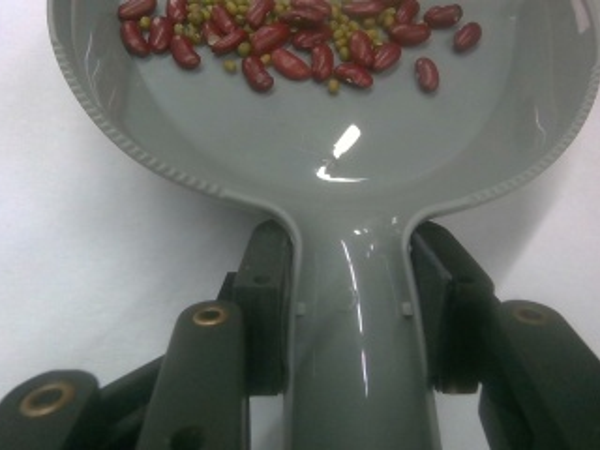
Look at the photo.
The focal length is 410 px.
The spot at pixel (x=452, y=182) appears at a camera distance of 11.4cm.
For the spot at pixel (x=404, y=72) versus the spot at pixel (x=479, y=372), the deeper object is the spot at pixel (x=404, y=72).
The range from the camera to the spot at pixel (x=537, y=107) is 12.9cm.
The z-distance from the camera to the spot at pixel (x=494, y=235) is 14.7cm.
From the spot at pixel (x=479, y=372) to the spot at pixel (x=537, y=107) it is 9.5cm.
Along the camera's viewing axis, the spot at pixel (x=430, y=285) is 8.1cm out.
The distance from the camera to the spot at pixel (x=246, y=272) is 7.9cm.
